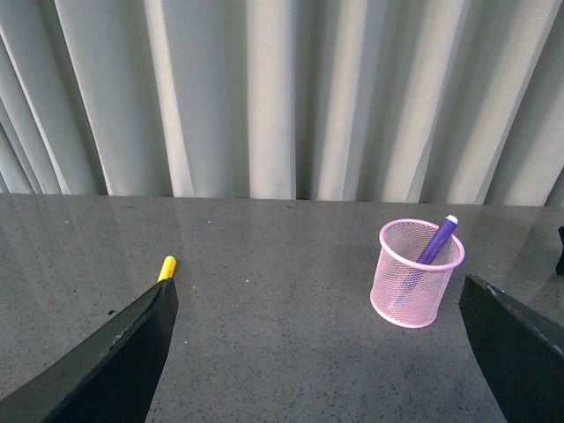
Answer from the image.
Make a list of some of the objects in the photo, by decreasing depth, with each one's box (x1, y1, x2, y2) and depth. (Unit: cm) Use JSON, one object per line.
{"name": "purple marker", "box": [417, 215, 458, 264], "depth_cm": 38.5}
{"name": "pink mesh pen holder", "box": [370, 219, 464, 328], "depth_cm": 38.2}

